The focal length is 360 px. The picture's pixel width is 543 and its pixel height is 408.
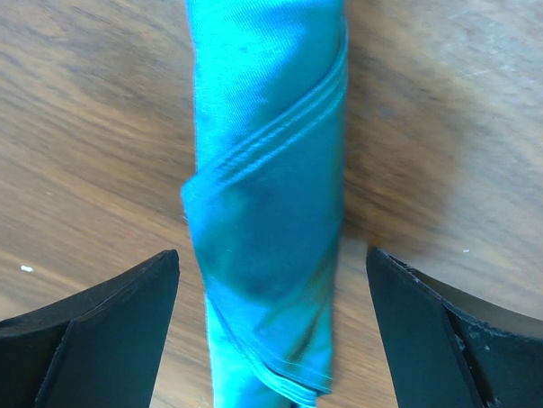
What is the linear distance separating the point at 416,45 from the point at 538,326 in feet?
0.275

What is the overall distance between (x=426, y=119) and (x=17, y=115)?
169 millimetres

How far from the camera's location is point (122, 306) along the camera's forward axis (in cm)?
9.6

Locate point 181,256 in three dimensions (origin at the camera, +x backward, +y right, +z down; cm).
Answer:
(-17.6, -4.5, 2.6)

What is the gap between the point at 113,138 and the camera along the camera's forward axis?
0.151 metres

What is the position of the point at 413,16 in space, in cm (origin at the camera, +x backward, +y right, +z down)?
(-10.5, 4.2, -5.6)

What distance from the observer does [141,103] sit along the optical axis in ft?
0.459

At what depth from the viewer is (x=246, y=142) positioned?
10.1cm

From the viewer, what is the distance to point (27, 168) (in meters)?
0.171

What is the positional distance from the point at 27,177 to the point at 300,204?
0.473ft

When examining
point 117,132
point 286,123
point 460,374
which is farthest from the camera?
point 117,132

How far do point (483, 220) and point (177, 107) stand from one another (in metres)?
0.124

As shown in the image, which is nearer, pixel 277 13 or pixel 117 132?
pixel 277 13

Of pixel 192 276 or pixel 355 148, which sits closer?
pixel 355 148

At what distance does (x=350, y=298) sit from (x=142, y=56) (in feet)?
0.439

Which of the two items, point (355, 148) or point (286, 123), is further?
point (355, 148)

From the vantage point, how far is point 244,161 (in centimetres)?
10.4

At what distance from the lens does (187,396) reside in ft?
0.799

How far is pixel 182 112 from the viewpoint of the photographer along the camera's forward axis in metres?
0.138

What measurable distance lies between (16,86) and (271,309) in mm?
141

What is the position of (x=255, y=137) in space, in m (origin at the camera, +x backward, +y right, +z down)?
(-0.100, -0.004, -0.019)

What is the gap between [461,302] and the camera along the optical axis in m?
0.089

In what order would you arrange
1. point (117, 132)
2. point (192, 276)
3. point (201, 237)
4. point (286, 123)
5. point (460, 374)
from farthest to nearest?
point (192, 276), point (117, 132), point (201, 237), point (286, 123), point (460, 374)
